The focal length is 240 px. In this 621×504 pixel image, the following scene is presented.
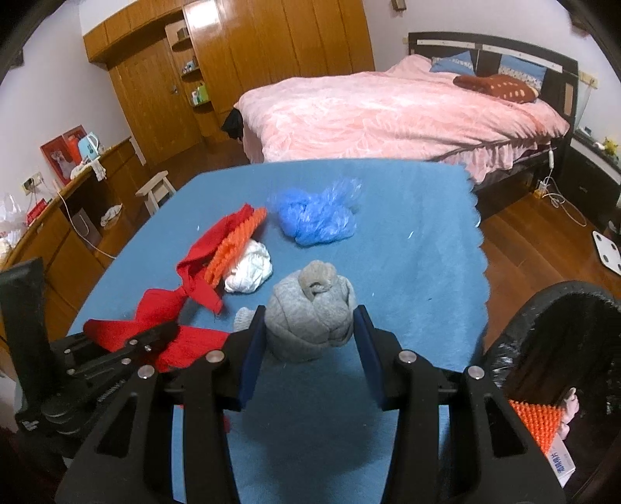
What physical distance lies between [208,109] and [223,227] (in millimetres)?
3124

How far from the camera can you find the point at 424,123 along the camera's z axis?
1.823 ft

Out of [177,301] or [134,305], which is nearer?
[177,301]

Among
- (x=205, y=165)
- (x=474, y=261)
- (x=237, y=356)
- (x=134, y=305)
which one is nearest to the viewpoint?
(x=237, y=356)

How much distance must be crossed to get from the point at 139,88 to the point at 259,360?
3.88 metres

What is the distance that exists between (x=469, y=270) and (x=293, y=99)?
0.75m

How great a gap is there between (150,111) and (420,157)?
3.61 metres

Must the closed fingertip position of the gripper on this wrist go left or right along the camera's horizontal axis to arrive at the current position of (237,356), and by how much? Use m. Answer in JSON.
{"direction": "left", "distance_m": 0.028}

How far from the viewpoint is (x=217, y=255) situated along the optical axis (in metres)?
0.21

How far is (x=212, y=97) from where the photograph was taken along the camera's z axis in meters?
2.22

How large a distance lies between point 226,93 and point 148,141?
1449 millimetres

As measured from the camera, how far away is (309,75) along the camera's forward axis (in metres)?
2.43

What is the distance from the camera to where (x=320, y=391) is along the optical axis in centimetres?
15.9

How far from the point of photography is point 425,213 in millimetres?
272

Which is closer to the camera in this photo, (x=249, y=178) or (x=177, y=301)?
(x=177, y=301)

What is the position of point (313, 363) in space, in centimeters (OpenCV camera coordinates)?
(0.1, 8.7, 17.6)

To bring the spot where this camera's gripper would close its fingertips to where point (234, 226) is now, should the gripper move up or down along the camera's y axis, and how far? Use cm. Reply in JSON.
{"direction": "up", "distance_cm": 6.5}

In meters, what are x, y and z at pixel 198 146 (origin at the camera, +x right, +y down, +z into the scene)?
(-1.622, -1.550, 2.872)

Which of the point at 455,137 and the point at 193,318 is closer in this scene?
the point at 193,318

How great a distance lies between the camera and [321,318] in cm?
10.2

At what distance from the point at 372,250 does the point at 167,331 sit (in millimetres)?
214

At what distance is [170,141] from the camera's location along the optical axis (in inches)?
108.67

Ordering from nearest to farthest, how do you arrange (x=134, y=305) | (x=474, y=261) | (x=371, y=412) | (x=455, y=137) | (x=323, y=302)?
(x=323, y=302)
(x=371, y=412)
(x=474, y=261)
(x=134, y=305)
(x=455, y=137)

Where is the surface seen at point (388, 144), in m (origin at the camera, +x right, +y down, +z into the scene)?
(0.198, -0.284, 0.546)

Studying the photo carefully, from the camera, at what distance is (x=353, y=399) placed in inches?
5.89

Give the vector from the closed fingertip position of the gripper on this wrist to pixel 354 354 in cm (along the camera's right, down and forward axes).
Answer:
(3.3, 4.3, 4.6)

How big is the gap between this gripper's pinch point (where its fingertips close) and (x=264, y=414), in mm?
97
